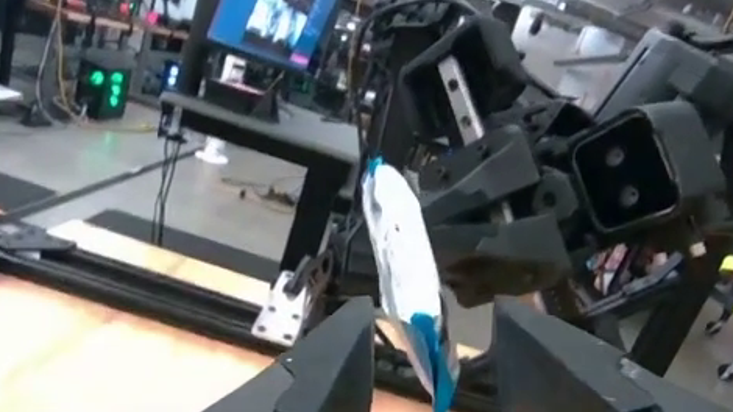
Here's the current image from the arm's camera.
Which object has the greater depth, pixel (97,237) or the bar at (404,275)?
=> Pixel (97,237).
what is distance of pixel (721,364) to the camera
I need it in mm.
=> 3496 millimeters.
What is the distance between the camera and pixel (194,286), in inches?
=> 24.4 inches.
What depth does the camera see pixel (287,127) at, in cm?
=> 118.6 centimeters.
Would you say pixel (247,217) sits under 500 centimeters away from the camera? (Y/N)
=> Y.
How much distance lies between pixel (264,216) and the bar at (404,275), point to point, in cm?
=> 361.2 centimeters.
